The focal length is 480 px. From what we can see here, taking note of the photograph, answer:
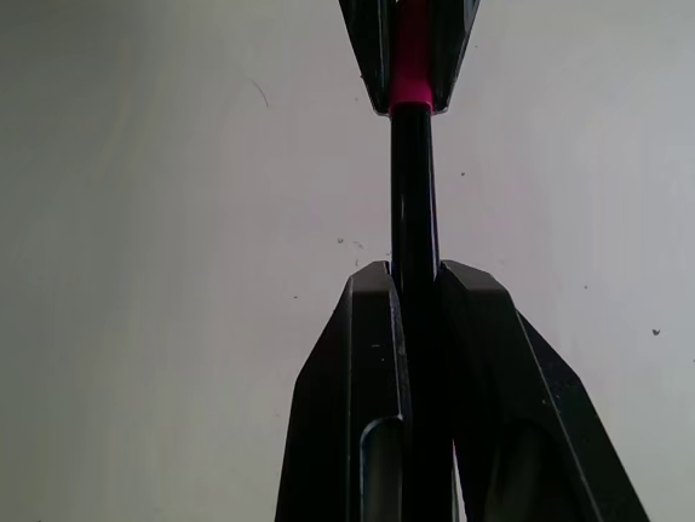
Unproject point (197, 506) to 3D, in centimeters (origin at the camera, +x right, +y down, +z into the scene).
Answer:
(-4.6, 7.6, 14.7)

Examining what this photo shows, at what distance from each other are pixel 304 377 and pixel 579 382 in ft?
0.121

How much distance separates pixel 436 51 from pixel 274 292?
100mm

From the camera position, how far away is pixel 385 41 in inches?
4.01

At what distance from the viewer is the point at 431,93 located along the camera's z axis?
0.107 meters

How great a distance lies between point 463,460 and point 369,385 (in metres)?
0.023

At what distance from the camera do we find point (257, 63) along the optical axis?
0.199 m

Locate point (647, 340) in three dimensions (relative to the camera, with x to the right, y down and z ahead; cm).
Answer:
(12.3, 3.3, 19.6)

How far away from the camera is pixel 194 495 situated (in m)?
0.148

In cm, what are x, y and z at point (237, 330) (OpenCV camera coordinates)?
(-3.8, 2.4, 16.5)

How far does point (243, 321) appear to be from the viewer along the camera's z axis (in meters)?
0.166

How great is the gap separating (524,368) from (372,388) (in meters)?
0.021

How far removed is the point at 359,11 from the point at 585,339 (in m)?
0.154

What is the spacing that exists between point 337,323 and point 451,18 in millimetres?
70

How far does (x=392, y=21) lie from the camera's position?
0.339 ft

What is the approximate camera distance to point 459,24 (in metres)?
0.100

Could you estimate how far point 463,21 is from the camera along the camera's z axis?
100 mm

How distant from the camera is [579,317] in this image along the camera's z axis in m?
0.192
